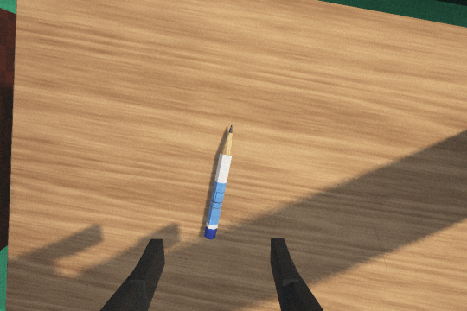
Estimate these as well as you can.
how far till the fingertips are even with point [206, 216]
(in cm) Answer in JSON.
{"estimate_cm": 10}
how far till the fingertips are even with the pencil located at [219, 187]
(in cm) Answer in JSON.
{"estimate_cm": 9}
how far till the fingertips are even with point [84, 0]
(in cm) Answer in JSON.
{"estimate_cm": 11}
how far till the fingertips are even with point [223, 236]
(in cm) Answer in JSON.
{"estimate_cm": 10}
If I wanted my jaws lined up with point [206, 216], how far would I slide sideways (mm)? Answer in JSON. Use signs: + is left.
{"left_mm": 15}
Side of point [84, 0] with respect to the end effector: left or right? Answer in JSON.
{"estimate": "left"}
